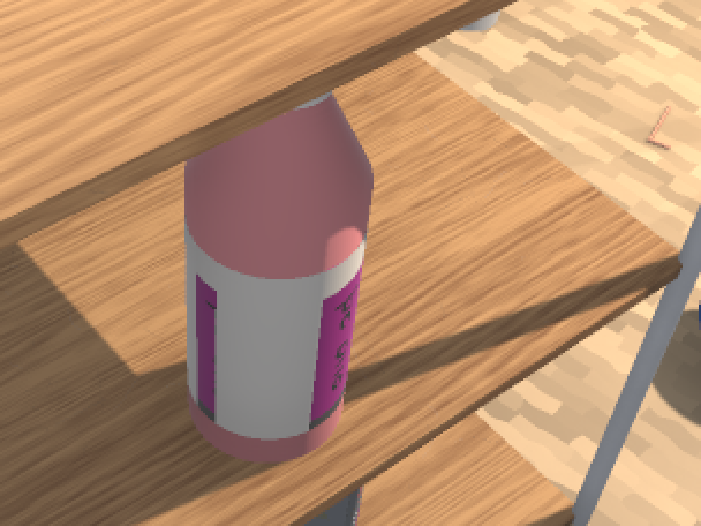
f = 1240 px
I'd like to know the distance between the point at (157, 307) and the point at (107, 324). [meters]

0.02 m.

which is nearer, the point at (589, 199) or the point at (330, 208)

The point at (330, 208).

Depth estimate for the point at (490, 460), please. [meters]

0.71 m.

